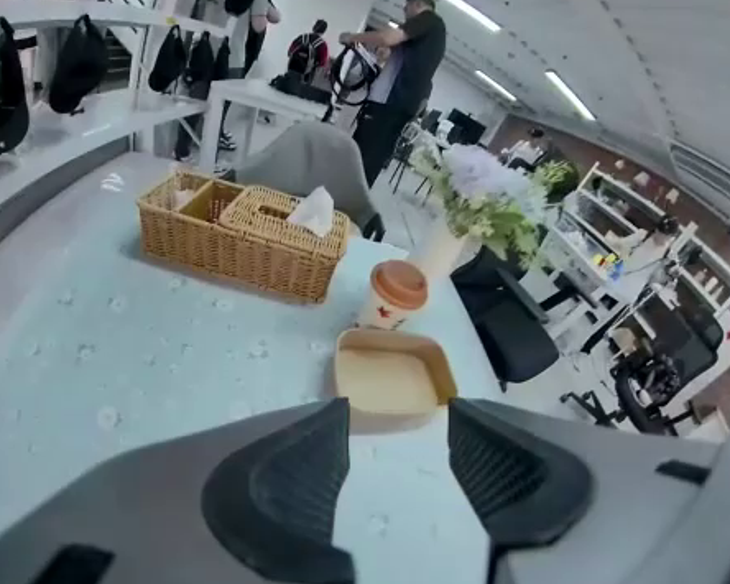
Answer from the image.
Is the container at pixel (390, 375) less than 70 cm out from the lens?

yep

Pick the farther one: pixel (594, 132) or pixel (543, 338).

That would be pixel (594, 132).

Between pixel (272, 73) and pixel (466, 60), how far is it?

Somewhere around 420.6 cm.

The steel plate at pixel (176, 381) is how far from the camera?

I don't see any steel plate in this image.

